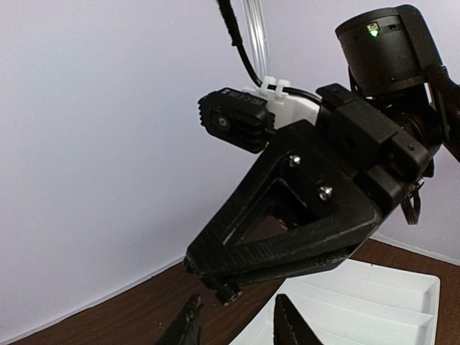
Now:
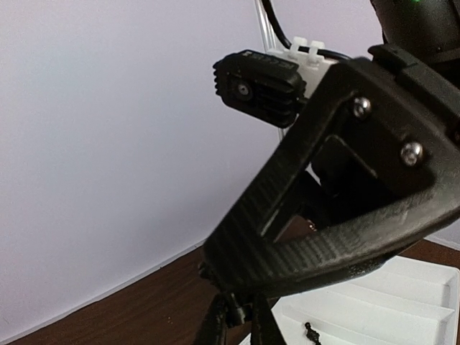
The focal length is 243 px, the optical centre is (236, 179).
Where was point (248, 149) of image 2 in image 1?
[237, 165]
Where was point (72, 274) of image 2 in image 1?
[66, 281]
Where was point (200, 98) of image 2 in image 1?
[192, 115]
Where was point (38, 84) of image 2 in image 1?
[39, 97]
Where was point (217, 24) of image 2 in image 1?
[210, 44]
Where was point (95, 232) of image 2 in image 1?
[90, 241]
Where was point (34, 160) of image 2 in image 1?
[34, 170]
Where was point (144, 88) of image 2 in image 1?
[140, 105]
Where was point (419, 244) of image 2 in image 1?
[399, 253]
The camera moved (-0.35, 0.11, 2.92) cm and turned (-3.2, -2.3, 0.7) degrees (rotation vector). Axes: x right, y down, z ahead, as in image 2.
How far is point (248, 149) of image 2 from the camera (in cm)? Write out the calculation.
In image 1: (237, 165)
Lens distortion: small
Corrected for the turn = (237, 165) rotated by (3.2, 2.3, -0.7) degrees = (247, 151)
Disparity in y = 151 - 149 = 2 px, too small to triangulate
Depth: about 64.0 cm
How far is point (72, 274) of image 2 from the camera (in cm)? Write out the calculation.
In image 1: (66, 281)
Lens distortion: too large to triangulate
Depth: about 41.1 cm
